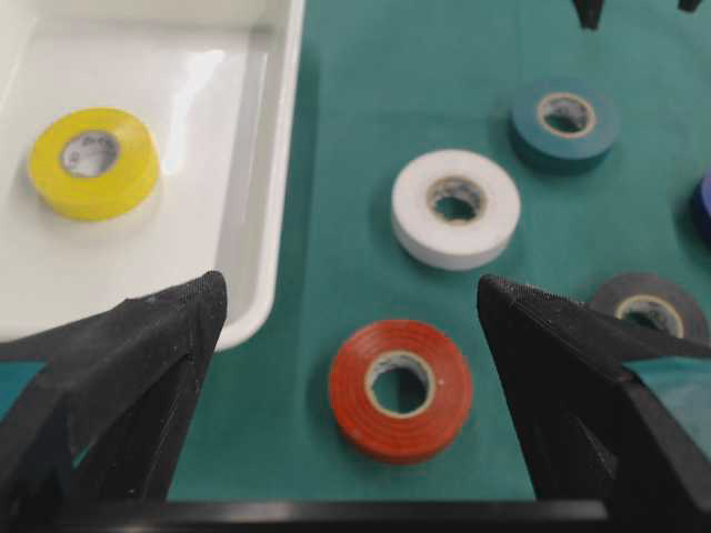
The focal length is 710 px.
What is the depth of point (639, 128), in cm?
47.8
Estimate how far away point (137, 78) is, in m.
0.489
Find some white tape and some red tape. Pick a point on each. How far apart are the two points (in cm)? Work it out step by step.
White tape: pixel (464, 239), depth ≈ 40.8 cm
Red tape: pixel (398, 439), depth ≈ 34.9 cm
Difference in the image plane ≈ 11.0 cm
Depth difference = 40.8 − 34.9 = 5.9 cm
Straight-line distance = √(difference in the image plane² + depth difference²) = √(11.0² + 5.9²) = 12.5 cm
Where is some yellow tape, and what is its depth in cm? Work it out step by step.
Position in the image: (94, 167)
Edge pixels: (33, 184), (154, 144)
Apparent size = √((154 − 33)² + (184 − 144)²) = 127 px
Physical size ≈ 7.4 cm
Depth = focal length × physical size / apparent size = 710 × 7.4 / 127 = 41.4 cm
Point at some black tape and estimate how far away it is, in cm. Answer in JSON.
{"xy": [640, 299], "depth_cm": 39.2}
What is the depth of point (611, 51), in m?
0.512
